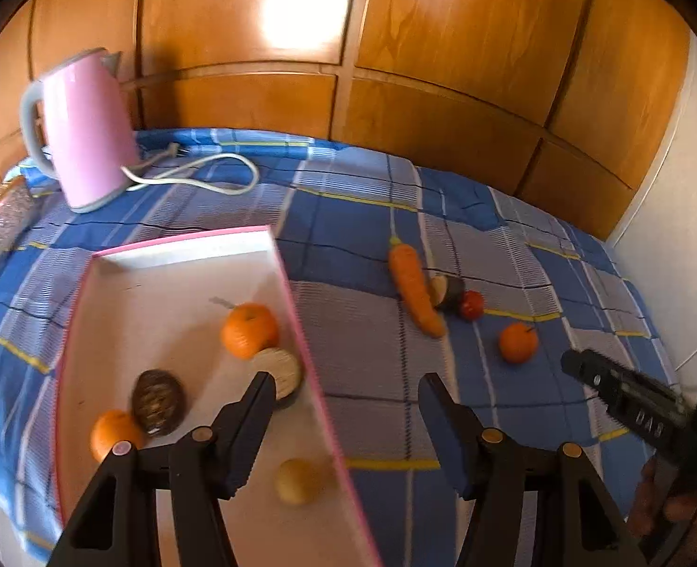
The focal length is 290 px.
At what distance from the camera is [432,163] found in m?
0.49

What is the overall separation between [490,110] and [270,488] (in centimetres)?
59.0

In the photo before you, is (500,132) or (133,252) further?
(500,132)

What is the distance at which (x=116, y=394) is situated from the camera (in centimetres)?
15.1

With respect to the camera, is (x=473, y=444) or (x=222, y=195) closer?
(x=473, y=444)

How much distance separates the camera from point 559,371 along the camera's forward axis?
9.37 inches

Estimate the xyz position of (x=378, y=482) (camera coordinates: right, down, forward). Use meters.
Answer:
(0.019, 0.127, 0.154)

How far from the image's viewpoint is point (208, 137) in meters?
0.43

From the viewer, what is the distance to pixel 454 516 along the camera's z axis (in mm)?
139

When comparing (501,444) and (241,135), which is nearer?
(501,444)

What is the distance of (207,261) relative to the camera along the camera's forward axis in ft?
0.83

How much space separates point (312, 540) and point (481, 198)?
0.51m

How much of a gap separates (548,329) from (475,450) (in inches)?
11.45

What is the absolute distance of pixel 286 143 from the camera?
1.481ft

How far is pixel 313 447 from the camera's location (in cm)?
16.2

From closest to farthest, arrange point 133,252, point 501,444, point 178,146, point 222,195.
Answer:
point 501,444 < point 133,252 < point 222,195 < point 178,146

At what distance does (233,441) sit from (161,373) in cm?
12.2

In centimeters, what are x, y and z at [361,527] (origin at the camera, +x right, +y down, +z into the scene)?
(0.7, 12.7, 11.1)

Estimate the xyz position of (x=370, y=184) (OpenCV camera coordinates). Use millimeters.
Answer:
(31, -141, 394)

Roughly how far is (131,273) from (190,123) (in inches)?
13.82

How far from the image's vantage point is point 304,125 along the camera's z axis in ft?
1.46

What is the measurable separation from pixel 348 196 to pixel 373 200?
0.110 ft

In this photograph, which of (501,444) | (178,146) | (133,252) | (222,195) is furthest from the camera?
(178,146)
